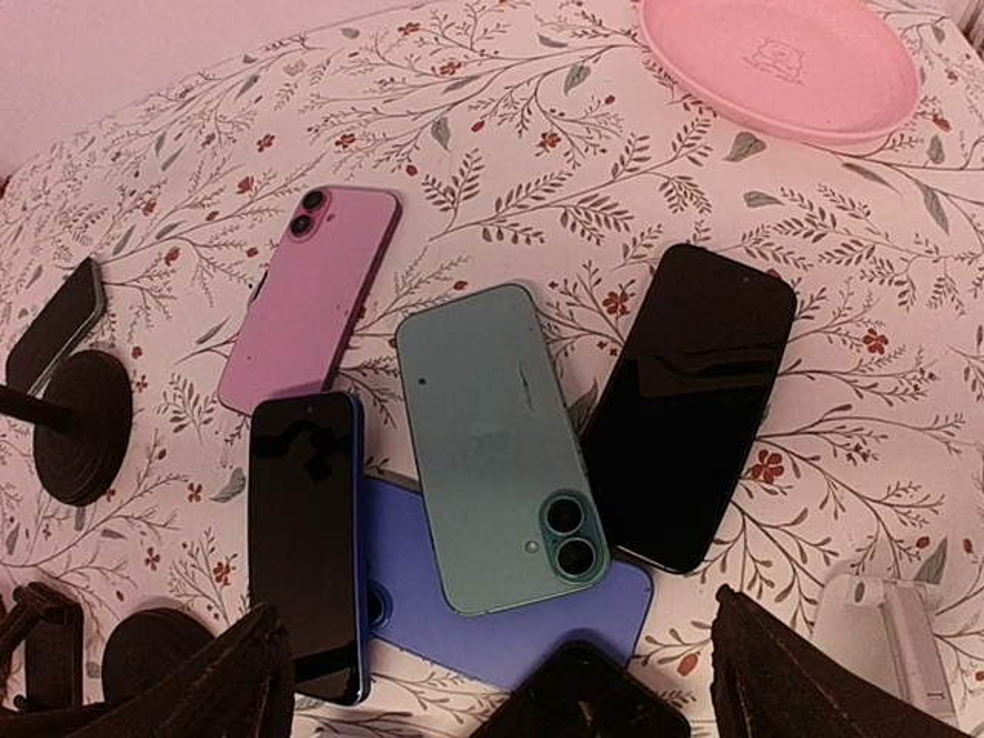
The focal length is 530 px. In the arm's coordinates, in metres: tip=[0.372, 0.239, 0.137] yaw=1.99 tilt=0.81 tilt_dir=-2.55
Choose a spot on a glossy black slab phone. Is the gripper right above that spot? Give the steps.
Glossy black slab phone: at (578, 695)
Going straight down, the gripper lands at: (551, 589)
Offset right in the picture ≈ 0.010 m
Offset up in the picture ≈ -0.047 m
Picture right, in the arm's axes = (cos(yaw), sin(yaw)) = (cos(1.99), sin(1.99)) = (-0.407, 0.913)
Picture up, in the arm's axes = (-sin(yaw), cos(yaw)) = (-0.913, -0.407)
Move = offset right × picture right + offset up × picture up = 0.010 × (-0.407, 0.913) + (-0.047) × (-0.913, -0.407) = (0.039, 0.028) m
Target = tip + move = (0.372, 0.239) + (0.039, 0.028) = (0.411, 0.267) m
Distance to move = √(0.039² + 0.028²) = 0.048 m
Lined up (within 0.02 m)? 0.048 ≥ 0.02, so no
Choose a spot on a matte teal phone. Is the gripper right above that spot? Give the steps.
Matte teal phone: at (517, 537)
Going straight down, the gripper lands at: (551, 589)
Offset right in the picture ≈ -0.013 m
Offset up in the picture ≈ 0.022 m
Picture right, in the arm's axes = (cos(yaw), sin(yaw)) = (cos(1.99), sin(1.99)) = (-0.407, 0.913)
Picture up, in the arm's axes = (-sin(yaw), cos(yaw)) = (-0.913, -0.407)
Move = offset right × picture right + offset up × picture up = -0.013 × (-0.407, 0.913) + 0.022 × (-0.913, -0.407) = (-0.015, -0.021) m
Target = tip + move = (0.372, 0.239) + (-0.015, -0.021) = (0.357, 0.218) m
Distance to move = √((-0.015)² + (-0.021)²) = 0.026 m
Lined up (within 0.02 m)? 0.026 ≥ 0.02, so no
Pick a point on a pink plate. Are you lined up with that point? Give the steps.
Pink plate: at (804, 69)
Going straight down, the gripper lands at: (551, 589)
Offset right in the picture ≈ 0.195 m
Offset up in the picture ≈ 0.293 m
Picture right, in the arm's axes = (cos(yaw), sin(yaw)) = (cos(1.99), sin(1.99)) = (-0.407, 0.913)
Picture up, in the arm's axes = (-sin(yaw), cos(yaw)) = (-0.913, -0.407)
Move = offset right × picture right + offset up × picture up = 0.195 × (-0.407, 0.913) + 0.293 × (-0.913, -0.407) = (-0.347, 0.059) m
Target = tip + move = (0.372, 0.239) + (-0.347, 0.059) = (0.025, 0.298) m
Distance to move = √((-0.347)² + 0.059²) = 0.352 m
Lined up (within 0.02 m)? 0.352 ≥ 0.02, so no
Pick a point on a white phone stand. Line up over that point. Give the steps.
White phone stand: at (872, 626)
Going straight down, the gripper lands at: (551, 589)
Offset right in the picture ≈ 0.146 m
Offset up in the picture ≈ -0.038 m
Picture right, in the arm's axes = (cos(yaw), sin(yaw)) = (cos(1.99), sin(1.99)) = (-0.407, 0.913)
Picture up, in the arm's axes = (-sin(yaw), cos(yaw)) = (-0.913, -0.407)
Move = offset right × picture right + offset up × picture up = 0.146 × (-0.407, 0.913) + (-0.038) × (-0.913, -0.407) = (-0.025, 0.149) m
Target = tip + move = (0.372, 0.239) + (-0.025, 0.149) = (0.347, 0.388) m
Distance to move = √((-0.025)² + 0.149²) = 0.151 m
Lined up before moving (within 0.02 m)? 0.151 ≥ 0.02, so no
